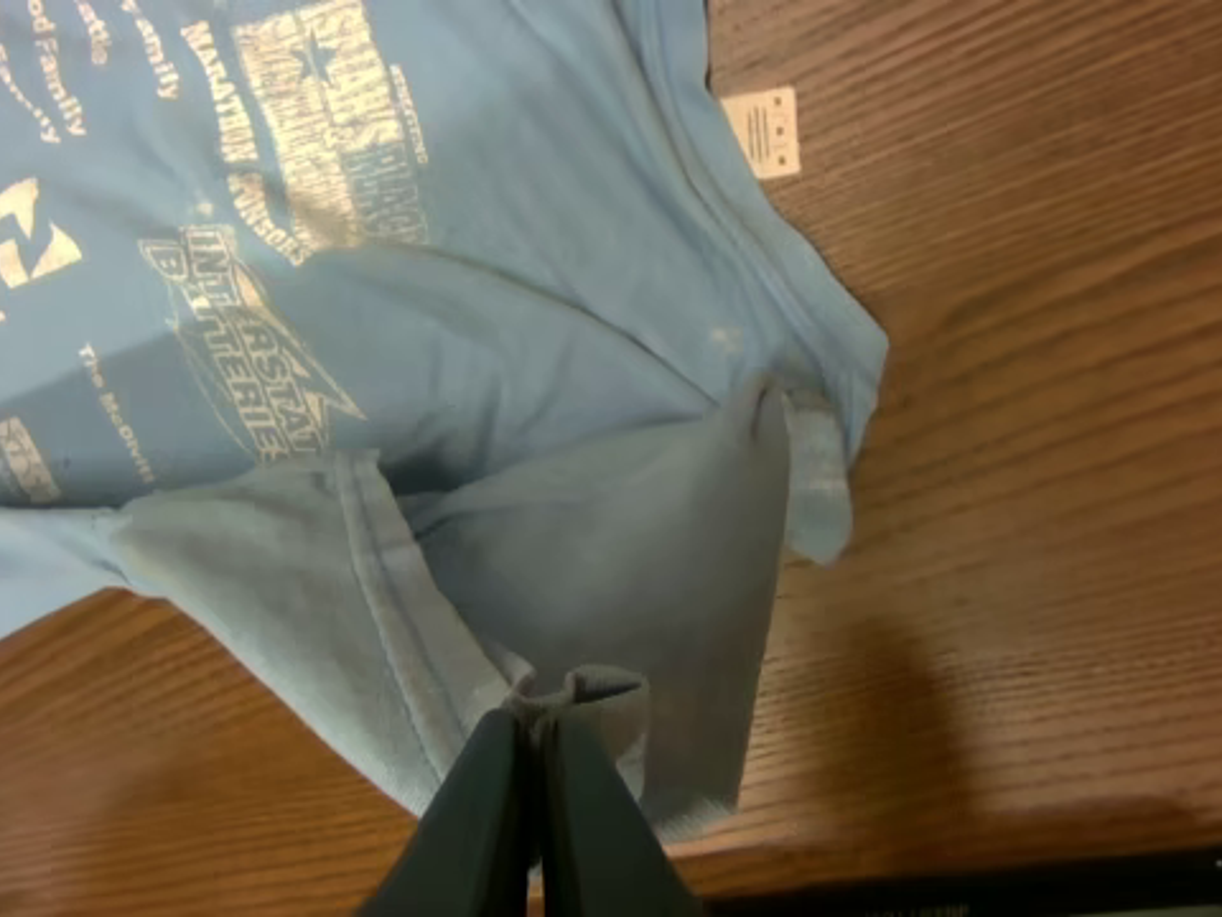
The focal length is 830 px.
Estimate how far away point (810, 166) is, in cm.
25.4
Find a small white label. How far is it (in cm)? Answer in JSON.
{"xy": [757, 110], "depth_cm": 25.4}
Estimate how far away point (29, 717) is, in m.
0.414
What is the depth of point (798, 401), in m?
0.269
